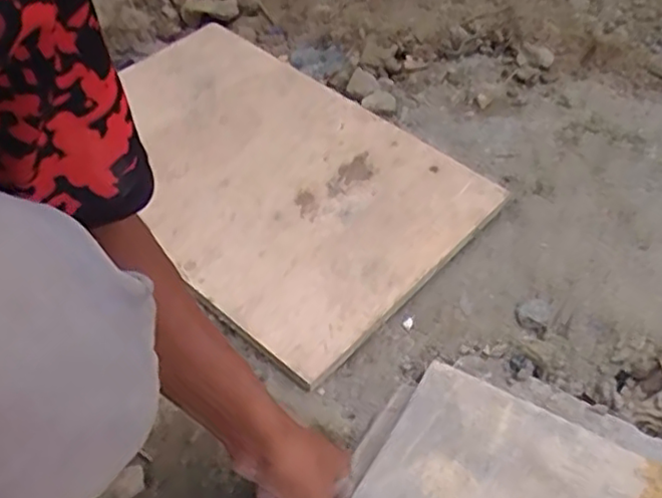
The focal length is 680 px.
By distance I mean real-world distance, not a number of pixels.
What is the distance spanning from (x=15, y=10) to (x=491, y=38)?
3.139 feet

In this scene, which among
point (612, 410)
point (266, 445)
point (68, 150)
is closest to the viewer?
point (68, 150)

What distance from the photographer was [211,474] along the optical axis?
58.7cm

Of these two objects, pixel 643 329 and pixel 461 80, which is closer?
pixel 643 329

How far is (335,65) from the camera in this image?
1007 mm

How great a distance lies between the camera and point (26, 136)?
306 mm

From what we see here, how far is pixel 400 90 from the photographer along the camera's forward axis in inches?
39.16

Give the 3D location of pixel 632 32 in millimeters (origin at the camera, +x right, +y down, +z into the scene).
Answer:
(516, -370, 1165)

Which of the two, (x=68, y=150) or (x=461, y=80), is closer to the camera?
(x=68, y=150)

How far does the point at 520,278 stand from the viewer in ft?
2.488

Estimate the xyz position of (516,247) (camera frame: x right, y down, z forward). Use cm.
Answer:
(21.2, -0.2, 77.8)

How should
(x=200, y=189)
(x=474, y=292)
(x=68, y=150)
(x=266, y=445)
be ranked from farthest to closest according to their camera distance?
(x=200, y=189) > (x=474, y=292) > (x=266, y=445) > (x=68, y=150)

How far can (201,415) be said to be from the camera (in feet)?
1.602

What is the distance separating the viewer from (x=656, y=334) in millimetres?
695

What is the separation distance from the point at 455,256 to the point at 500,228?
0.070 m

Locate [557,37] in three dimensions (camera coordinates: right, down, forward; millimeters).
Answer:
(375, -350, 1126)

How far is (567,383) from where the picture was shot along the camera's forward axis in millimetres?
684

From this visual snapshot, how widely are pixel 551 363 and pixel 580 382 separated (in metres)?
0.032

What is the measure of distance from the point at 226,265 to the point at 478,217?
0.288m

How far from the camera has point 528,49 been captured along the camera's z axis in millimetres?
1071

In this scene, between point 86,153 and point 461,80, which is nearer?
point 86,153

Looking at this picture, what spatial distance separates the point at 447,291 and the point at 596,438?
21.3 cm

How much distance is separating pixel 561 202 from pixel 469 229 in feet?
0.534
